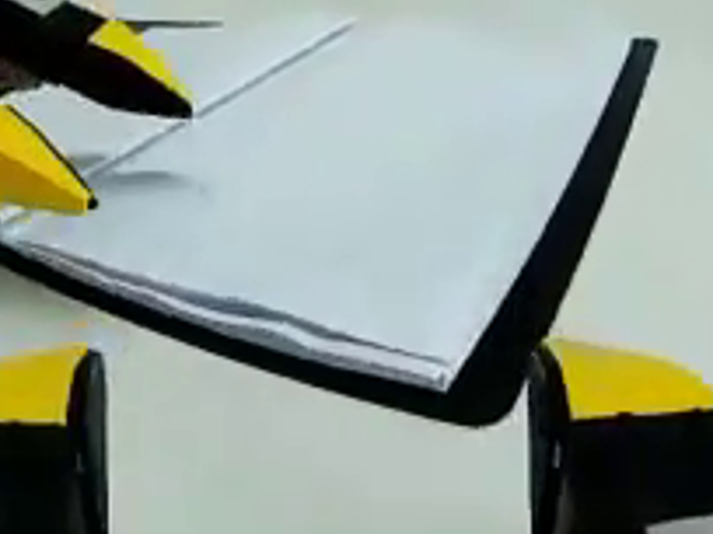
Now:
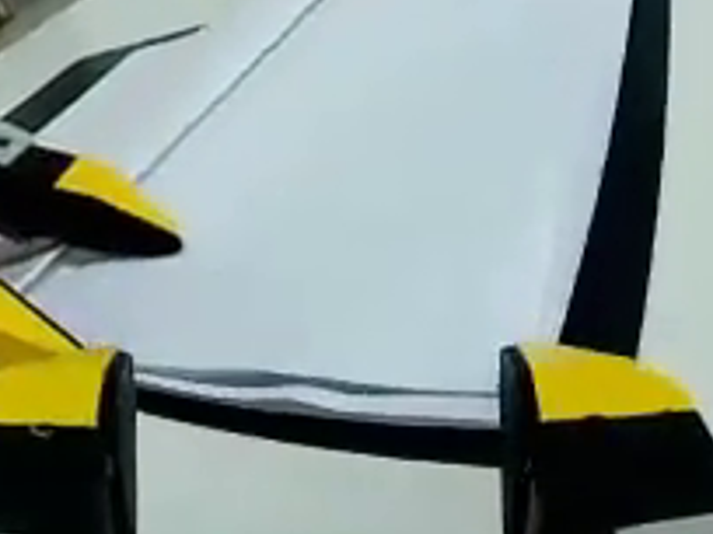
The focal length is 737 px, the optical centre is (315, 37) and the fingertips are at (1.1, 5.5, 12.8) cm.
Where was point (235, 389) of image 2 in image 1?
[226, 315]
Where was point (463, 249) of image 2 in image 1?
[425, 257]
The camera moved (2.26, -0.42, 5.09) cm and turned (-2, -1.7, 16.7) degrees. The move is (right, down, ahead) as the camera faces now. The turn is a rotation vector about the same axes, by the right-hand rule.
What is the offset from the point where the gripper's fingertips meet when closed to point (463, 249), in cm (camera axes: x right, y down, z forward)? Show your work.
Match in image 1: (425, 257)
Lens distortion: small
With the camera's turn undone = (425, 257) rotated by (2, 1.7, -16.7) degrees = (501, 187)
Disparity in y = 187 - 249 = -62 px
Pixels from centre = 187 - 37 = 150 px
Depth = (focal length × move down - pixels from centre × move ahead) / disparity = (737 × (-0.42) - 150 × 5.09) / (-62) = (-309.54 - 763.5) / (-62) = -1073.04 / (-62) = 17.3 cm
Right of the camera ≈ 3.6 cm
Down from the camera ≈ 5.2 cm
From the fingertips = (right, down, depth) - fingertips = (3.6, 5.2, 17.3) - (1.1, 5.5, 12.8) = (2.5, -0.3, 4.5) cm
Is that point where the fingertips would close? no
